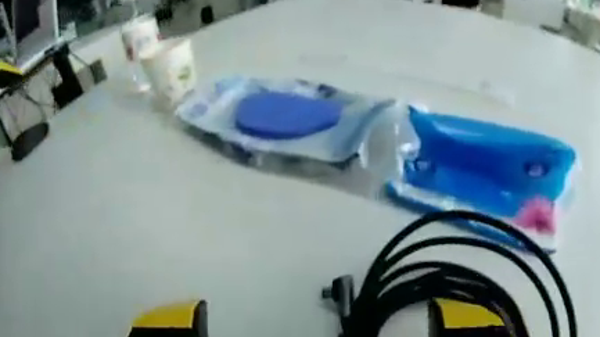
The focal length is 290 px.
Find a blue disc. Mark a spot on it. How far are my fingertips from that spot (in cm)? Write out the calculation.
Where the fingertips would meet: pixel (340, 296), depth: about 12.8 cm
Blue disc: pixel (272, 115), depth: about 26.4 cm
Ahead = object depth - fingertip depth = 26.4 - 12.8 = 13.6 cm
Right of the fingertips: about -5.1 cm
Down from the fingertips: about -11.1 cm
Distance = sqrt(ahead^2 + right^2 + down^2) = sqrt(13.6^2 + (-5.1)^2 + (-11.1)^2) = 18.3 cm
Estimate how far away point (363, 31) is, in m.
0.49
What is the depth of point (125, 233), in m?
0.19
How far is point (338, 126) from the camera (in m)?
0.25
